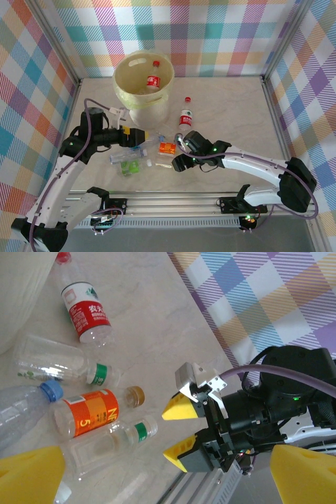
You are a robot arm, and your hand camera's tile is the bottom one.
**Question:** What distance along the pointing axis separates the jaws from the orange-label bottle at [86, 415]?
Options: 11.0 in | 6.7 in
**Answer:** 6.7 in

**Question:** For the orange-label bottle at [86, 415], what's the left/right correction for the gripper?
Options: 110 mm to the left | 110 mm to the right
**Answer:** 110 mm to the left

